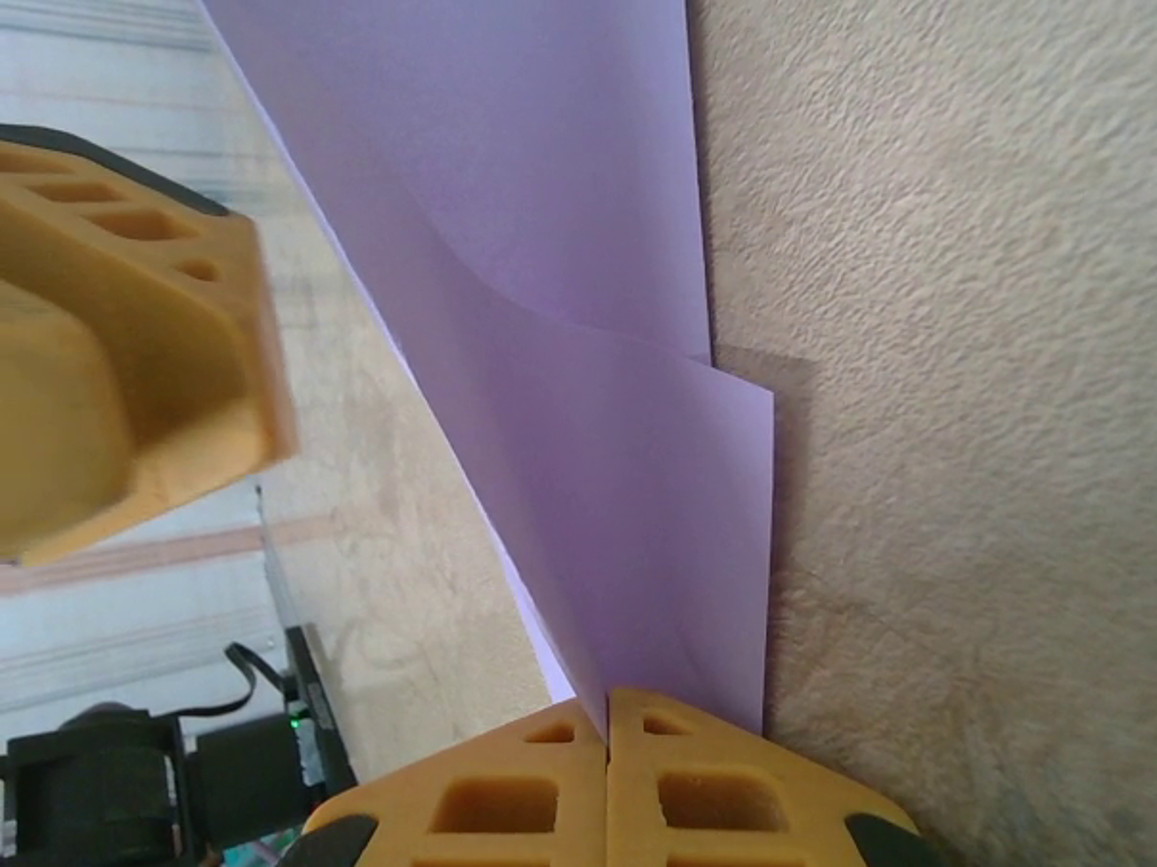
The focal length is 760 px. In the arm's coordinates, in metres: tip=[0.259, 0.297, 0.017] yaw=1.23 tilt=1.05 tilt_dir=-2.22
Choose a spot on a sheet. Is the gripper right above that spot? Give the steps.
Sheet: pixel (577, 383)
Spot straight below the gripper: (674, 707)
Offset right in the picture ≈ -0.006 m
Offset up in the picture ≈ 0.043 m
Picture right, in the arm's axes = (cos(yaw), sin(yaw)) = (cos(1.23), sin(1.23)) = (0.334, 0.942)
Picture up, in the arm's axes = (-sin(yaw), cos(yaw)) = (-0.942, 0.334)
Move = offset right * picture right + offset up * picture up = -0.006 * (0.334, 0.942) + 0.043 * (-0.942, 0.334) = (-0.043, 0.009) m
New position = tip + move = (0.259, 0.297) + (-0.043, 0.009) = (0.216, 0.306) m
Distance to move = sqrt((-0.043)^2 + 0.009^2) = 0.044 m
Lined up (within 0.02 m)? 0.044 >= 0.02, so no
